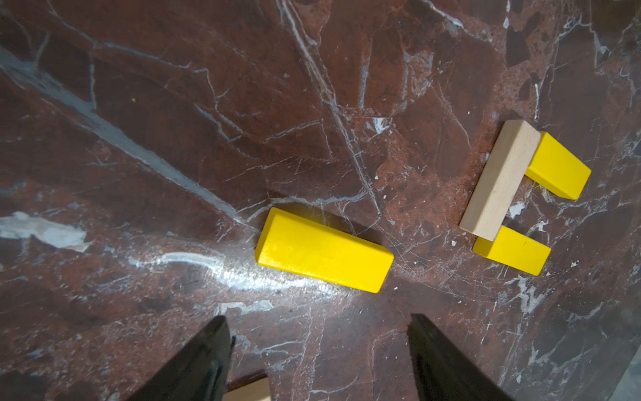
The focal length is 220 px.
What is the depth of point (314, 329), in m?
0.169
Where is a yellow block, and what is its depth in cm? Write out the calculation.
Position in the image: (301, 247)
Edges: (316, 278), (333, 229)
Span in the image = √((333 − 316)² + (278 − 229)²) = 52 px
Actual span ≈ 3.1 cm
Distance = focal length × actual span / span in the image = 220 × 3.1 / 52 = 13.1 cm
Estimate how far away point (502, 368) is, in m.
0.281
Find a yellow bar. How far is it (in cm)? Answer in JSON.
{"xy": [512, 249], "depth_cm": 20.3}
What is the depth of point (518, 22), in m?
0.165
